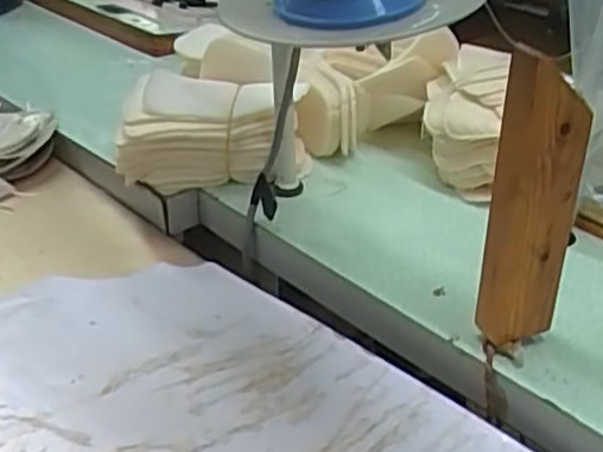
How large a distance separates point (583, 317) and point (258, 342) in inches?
9.01

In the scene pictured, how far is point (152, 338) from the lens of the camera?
1.869 feet

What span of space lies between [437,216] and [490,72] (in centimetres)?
13.4

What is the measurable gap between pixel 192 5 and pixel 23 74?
0.246 meters

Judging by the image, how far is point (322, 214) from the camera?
661 mm

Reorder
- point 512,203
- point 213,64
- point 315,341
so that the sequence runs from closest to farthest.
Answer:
point 512,203
point 315,341
point 213,64

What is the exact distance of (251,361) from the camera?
54.7cm

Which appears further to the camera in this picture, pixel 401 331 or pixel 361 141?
pixel 361 141

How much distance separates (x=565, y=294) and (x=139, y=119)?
355 millimetres

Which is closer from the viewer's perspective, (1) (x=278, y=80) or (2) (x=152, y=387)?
(2) (x=152, y=387)

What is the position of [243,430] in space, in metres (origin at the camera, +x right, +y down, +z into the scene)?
(-0.035, 0.125, 0.500)

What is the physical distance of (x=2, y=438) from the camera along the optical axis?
1.631ft

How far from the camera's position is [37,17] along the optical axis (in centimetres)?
110.4

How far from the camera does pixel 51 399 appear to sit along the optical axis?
0.528 m

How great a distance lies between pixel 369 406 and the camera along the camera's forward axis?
50.9 centimetres

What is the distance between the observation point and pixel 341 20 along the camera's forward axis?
35.2 cm

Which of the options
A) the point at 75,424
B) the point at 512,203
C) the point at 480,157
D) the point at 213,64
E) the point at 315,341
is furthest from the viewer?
the point at 213,64

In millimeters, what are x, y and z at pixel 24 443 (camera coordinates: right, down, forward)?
(-162, 128, 495)

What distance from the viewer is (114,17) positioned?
1012 millimetres

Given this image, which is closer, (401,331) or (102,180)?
(401,331)

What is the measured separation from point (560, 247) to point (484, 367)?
3.61 inches

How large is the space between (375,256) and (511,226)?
0.151 meters

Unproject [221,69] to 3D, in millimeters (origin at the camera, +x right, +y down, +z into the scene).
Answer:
(-72, -142, 729)
